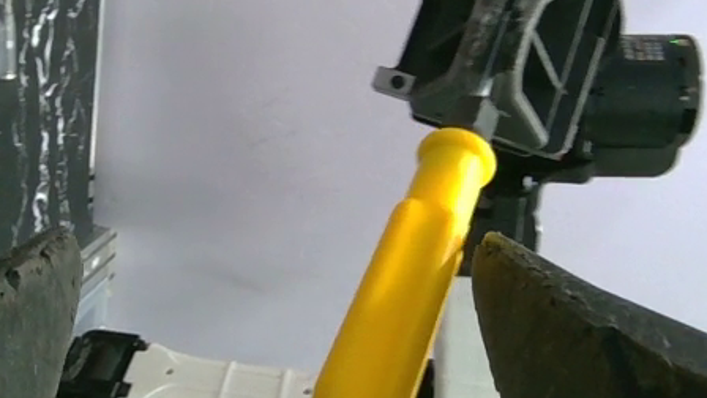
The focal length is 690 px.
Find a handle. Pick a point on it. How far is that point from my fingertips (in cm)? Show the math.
Where the fingertips would meet: at (273, 232), depth ~ 14.9 cm
Handle: at (368, 381), depth ~ 11.8 cm
Forward = object depth - fingertip depth = 11.8 - 14.9 = -3.1 cm
Right of the fingertips ~ 1.7 cm
Down from the fingertips ~ 2.2 cm
Straight-line distance = sqrt(forward**2 + right**2 + down**2) = sqrt((-3.1)**2 + 1.7**2 + 2.2**2) = 4.2 cm
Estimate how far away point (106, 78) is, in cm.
85.4
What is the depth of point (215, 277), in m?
0.903
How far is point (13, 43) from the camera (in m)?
0.576
